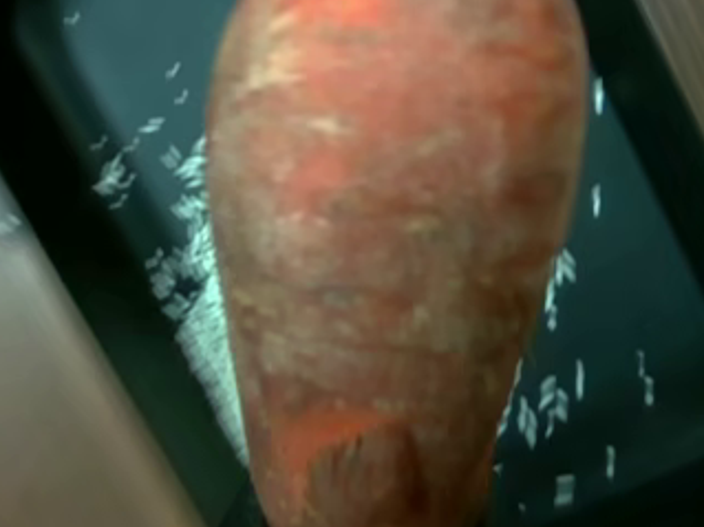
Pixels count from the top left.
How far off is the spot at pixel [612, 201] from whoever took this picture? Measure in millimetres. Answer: 230mm
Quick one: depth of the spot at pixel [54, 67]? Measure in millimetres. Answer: 251mm
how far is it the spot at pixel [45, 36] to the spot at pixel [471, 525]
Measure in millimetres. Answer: 236mm
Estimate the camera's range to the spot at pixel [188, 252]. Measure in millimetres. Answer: 255mm
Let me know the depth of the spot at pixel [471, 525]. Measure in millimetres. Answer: 76mm
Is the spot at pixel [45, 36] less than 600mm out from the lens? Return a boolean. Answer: True
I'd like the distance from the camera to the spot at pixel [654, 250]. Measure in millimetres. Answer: 230mm
